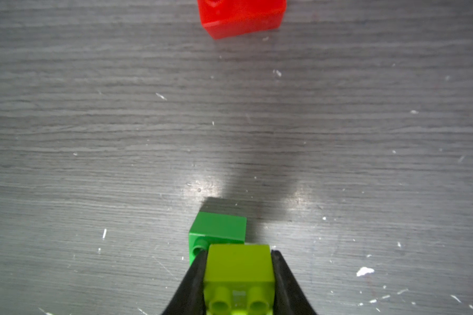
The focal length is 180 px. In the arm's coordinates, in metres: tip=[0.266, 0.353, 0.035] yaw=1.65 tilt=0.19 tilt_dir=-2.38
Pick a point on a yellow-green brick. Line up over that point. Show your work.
Yellow-green brick: pixel (238, 266)
Spot straight below the gripper: (245, 259)
Offset right in the image ≈ -0.002 m
Offset up in the image ≈ 0.010 m (as if seen from straight overhead; perspective puts the point's pixel below the landing spot)
Image right, in the arm's axes = (cos(yaw), sin(yaw)) = (cos(1.65), sin(1.65)) = (-0.079, 0.997)
Image up, in the arm's axes = (-sin(yaw), cos(yaw)) = (-0.997, -0.079)
Move = offset right * image right + offset up * image up = -0.002 * (-0.079, 0.997) + 0.010 * (-0.997, -0.079) = (-0.010, -0.003) m
New position = tip + move = (0.266, 0.353) + (-0.010, -0.003) = (0.256, 0.350) m
Distance to move = sqrt((-0.010)^2 + (-0.003)^2) = 0.010 m
Lined up already (within 0.02 m)? 0.010 < 0.02, so yes
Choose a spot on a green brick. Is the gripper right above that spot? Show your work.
Green brick: pixel (218, 227)
Spot straight below the gripper: (245, 259)
Offset right in the image ≈ -0.017 m
Offset up in the image ≈ 0.010 m
Image right, in the arm's axes = (cos(yaw), sin(yaw)) = (cos(1.65), sin(1.65)) = (-0.079, 0.997)
Image up, in the arm's axes = (-sin(yaw), cos(yaw)) = (-0.997, -0.079)
Move = offset right * image right + offset up * image up = -0.017 * (-0.079, 0.997) + 0.010 * (-0.997, -0.079) = (-0.009, -0.018) m
New position = tip + move = (0.266, 0.353) + (-0.009, -0.018) = (0.257, 0.335) m
Distance to move = sqrt((-0.009)^2 + (-0.018)^2) = 0.02012 m
Lined up (within 0.02 m)? 0.02012 >= 0.02, so no
